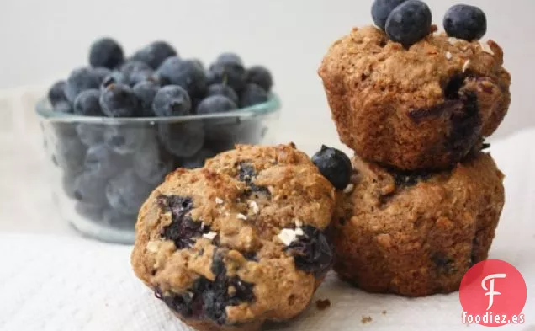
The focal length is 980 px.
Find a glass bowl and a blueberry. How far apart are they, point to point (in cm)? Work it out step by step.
Glass bowl: at (134, 158), depth ~ 41.8 cm
Blueberry: at (181, 221), depth ~ 31.4 cm
Difference across the image ~ 3.6 cm
Depth difference = 41.8 - 31.4 = 10.4 cm
Straight-line distance = sqrt(difference across the image**2 + depth difference**2) = sqrt(3.6**2 + 10.4**2) = 11.0 cm
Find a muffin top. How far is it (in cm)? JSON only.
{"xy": [238, 237], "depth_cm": 30.5}
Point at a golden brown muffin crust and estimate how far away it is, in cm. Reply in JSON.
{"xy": [415, 97], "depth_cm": 31.7}
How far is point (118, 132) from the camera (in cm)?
41.7
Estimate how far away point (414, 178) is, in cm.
33.3
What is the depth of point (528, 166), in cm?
44.9
